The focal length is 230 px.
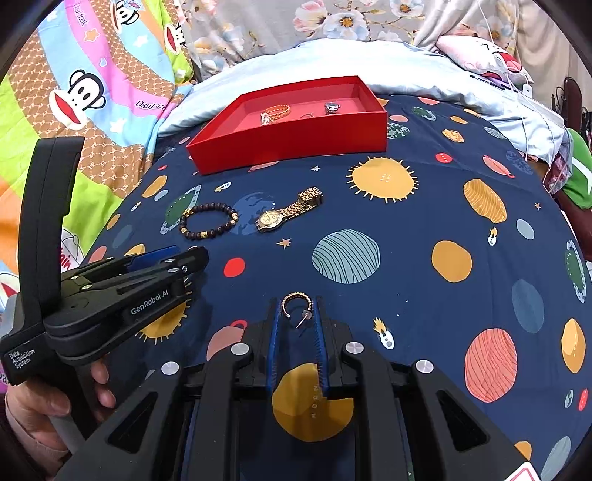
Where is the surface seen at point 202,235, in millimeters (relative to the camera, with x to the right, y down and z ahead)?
(-89, -13, 204)

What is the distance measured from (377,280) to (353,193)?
0.294 feet

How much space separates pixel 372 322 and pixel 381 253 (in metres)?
0.05

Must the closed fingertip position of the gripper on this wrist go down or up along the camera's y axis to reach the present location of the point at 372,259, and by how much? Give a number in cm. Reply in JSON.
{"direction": "up", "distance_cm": 2.9}

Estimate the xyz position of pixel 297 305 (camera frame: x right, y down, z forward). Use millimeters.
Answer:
(0, 37, 149)

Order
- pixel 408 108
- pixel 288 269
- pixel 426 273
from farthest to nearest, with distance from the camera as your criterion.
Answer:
pixel 408 108 → pixel 288 269 → pixel 426 273

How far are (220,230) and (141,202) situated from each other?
207 millimetres

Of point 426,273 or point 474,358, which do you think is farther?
point 426,273

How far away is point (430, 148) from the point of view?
223mm

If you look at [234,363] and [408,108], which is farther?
[408,108]

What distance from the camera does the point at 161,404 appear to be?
0.148 ft

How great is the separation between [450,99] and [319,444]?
56.2cm

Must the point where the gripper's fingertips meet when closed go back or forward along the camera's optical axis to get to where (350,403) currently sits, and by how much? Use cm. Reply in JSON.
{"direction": "back", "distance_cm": 2.6}

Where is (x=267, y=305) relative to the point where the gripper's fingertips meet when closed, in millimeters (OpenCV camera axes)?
(-21, 2, 23)

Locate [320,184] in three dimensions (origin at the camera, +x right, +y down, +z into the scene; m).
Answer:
(0.023, -0.063, 0.215)

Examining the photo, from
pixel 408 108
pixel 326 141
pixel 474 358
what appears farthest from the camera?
pixel 408 108

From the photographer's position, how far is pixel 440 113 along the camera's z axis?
0.946 ft

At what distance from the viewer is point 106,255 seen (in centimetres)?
23.7

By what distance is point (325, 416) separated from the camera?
0.10m

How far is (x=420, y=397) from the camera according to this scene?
5.0 cm

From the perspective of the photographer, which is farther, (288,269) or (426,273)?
(288,269)

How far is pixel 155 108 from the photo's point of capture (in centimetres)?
49.1

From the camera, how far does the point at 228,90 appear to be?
1.623 ft

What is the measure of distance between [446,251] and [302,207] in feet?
0.41

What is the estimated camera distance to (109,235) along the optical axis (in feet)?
0.88

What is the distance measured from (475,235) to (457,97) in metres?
0.39

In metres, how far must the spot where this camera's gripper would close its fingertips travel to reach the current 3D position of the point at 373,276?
0.06
